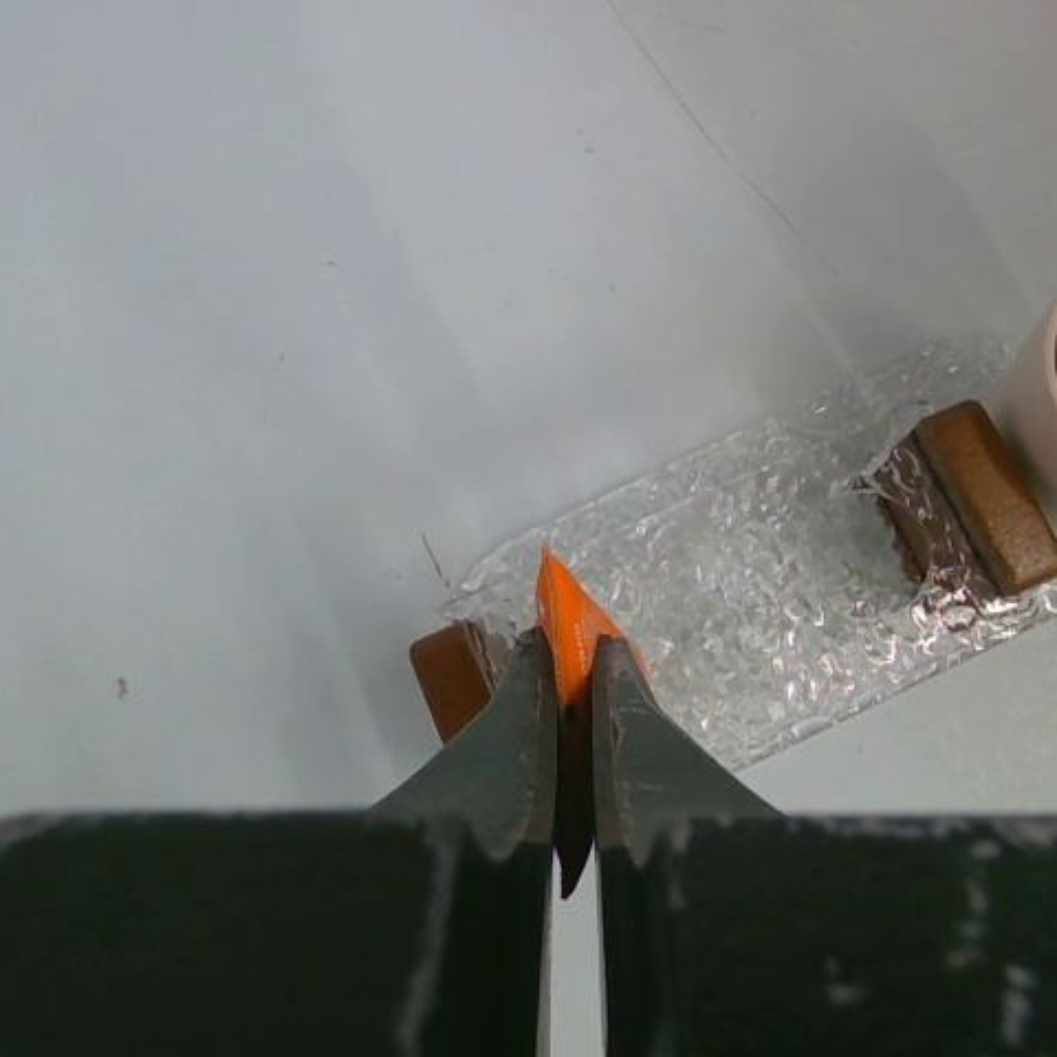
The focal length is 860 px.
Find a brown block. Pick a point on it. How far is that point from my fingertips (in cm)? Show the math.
Where the fingertips would meet: pixel (580, 637), depth ~ 14.9 cm
Brown block: pixel (454, 672), depth ~ 25.5 cm
Forward = object depth - fingertip depth = 25.5 - 14.9 = 10.6 cm
Right of the fingertips ~ -3.8 cm
Down from the fingertips ~ 2.3 cm
Distance = sqrt(forward**2 + right**2 + down**2) = sqrt(10.6**2 + (-3.8)**2 + 2.3**2) = 11.5 cm
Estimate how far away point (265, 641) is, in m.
0.35
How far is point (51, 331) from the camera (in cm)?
38.6
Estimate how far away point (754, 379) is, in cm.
35.2
